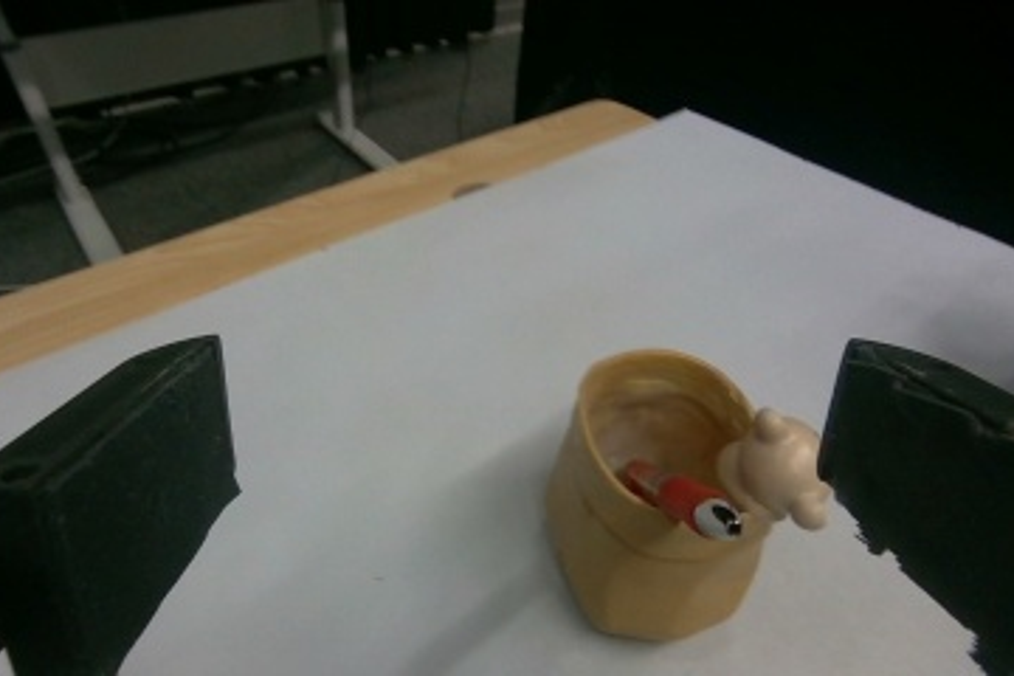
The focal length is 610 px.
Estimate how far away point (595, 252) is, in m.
0.417
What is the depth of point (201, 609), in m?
0.232
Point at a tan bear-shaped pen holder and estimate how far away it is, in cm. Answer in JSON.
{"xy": [660, 578], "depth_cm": 20.0}
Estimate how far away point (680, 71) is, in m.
1.056
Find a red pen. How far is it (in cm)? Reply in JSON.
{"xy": [685, 499], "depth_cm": 16.8}
